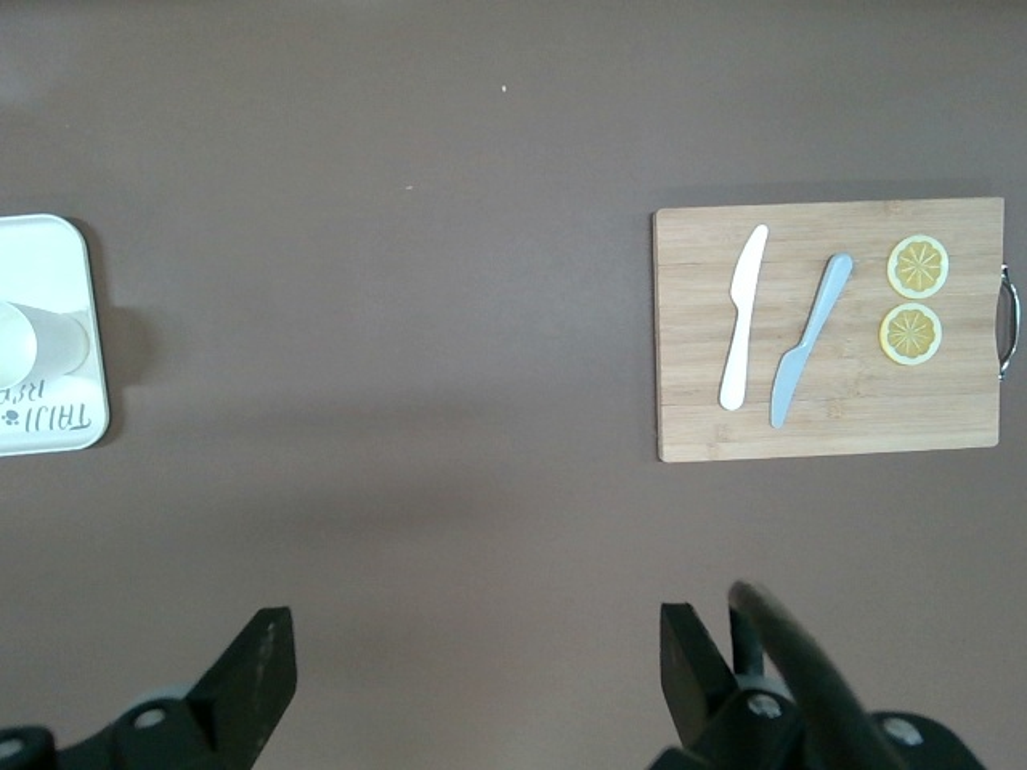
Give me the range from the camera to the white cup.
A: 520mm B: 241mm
A: 520mm
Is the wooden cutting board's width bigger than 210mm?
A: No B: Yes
B: Yes
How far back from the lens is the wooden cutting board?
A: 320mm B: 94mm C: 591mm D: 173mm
C: 591mm
